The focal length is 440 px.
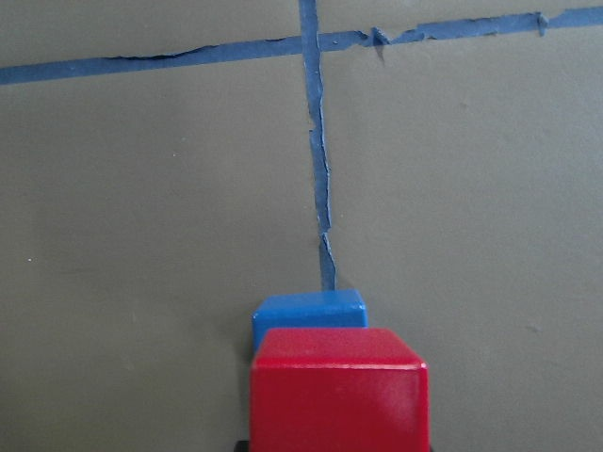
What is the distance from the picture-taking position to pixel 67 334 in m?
0.25

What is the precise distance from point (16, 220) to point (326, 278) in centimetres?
17.9

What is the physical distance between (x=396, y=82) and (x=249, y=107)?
0.08 m

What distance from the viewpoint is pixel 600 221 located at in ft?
0.77

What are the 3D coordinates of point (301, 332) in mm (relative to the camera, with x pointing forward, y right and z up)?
(163, 0, -39)

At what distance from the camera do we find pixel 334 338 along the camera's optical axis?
0.512 feet

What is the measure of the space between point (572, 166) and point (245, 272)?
187 mm

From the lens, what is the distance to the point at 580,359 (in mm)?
235

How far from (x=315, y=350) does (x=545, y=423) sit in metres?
0.17

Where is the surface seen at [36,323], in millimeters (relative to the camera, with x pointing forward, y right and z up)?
(247, -150, -54)

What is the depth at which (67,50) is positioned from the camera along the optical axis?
0.25 m

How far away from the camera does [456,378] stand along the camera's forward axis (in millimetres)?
237

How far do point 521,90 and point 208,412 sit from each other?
0.808 feet

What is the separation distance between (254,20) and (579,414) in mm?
279

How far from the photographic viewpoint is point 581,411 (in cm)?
23.4

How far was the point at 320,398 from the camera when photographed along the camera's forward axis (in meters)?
0.13

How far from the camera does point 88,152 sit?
246 millimetres

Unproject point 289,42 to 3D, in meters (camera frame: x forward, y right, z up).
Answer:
(0.242, -0.006, 0.102)
